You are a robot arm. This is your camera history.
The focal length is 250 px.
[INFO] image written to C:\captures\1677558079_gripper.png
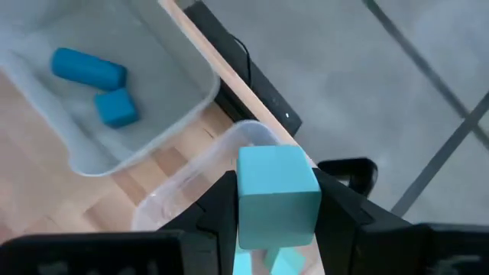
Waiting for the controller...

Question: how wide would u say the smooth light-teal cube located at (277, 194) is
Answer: About 2.8cm

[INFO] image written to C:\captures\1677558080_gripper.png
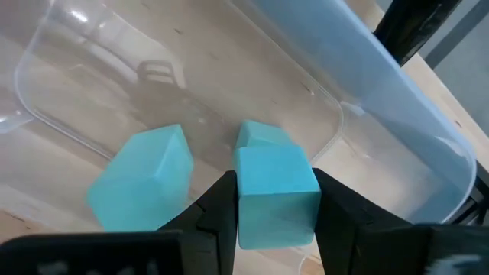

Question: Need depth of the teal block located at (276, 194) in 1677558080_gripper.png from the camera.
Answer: About 8.3cm

